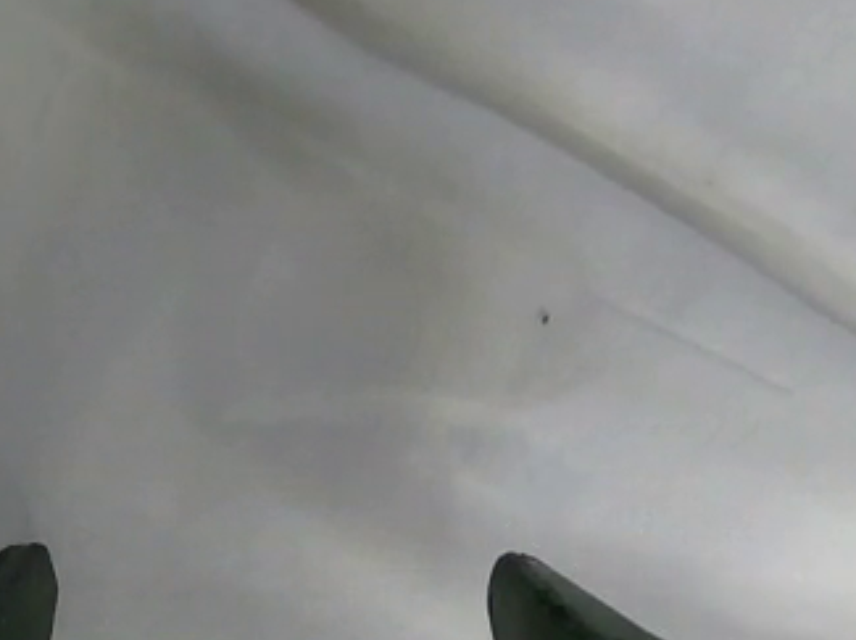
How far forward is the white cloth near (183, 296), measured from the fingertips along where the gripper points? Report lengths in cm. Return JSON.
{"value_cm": 3.4}

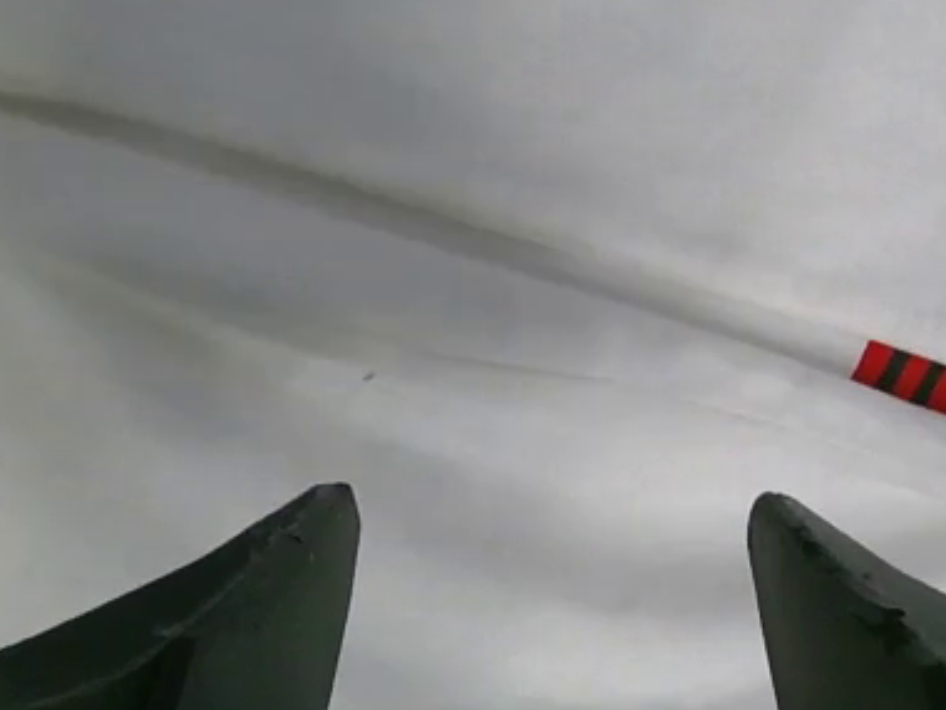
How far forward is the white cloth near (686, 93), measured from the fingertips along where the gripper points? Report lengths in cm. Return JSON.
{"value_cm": 8.5}

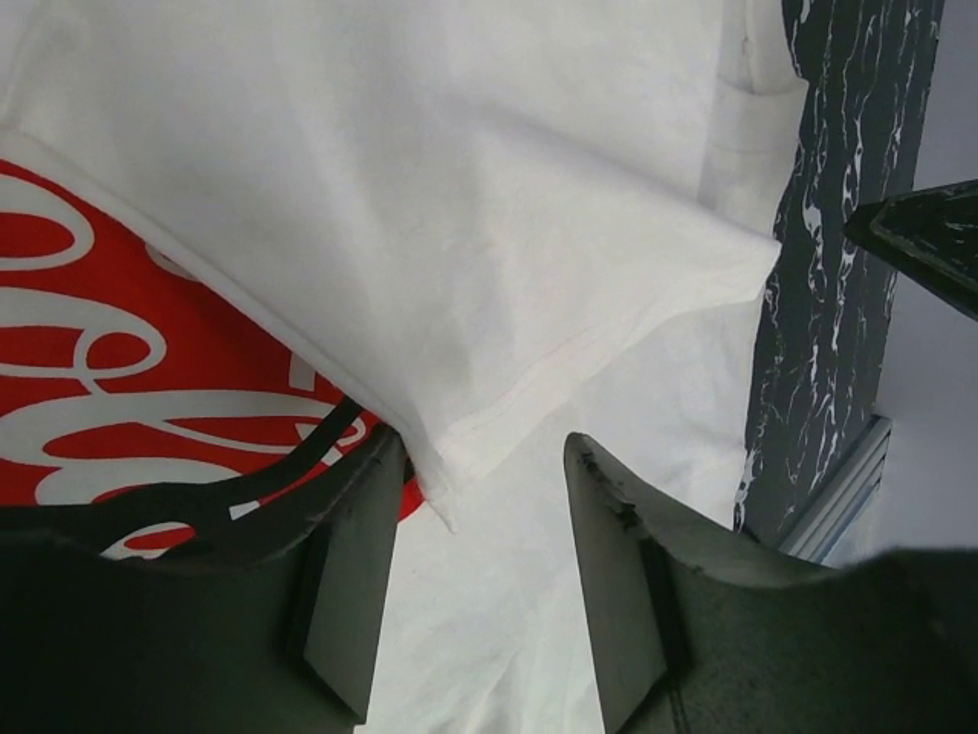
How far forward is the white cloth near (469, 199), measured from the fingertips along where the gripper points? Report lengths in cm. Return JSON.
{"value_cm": 5.5}

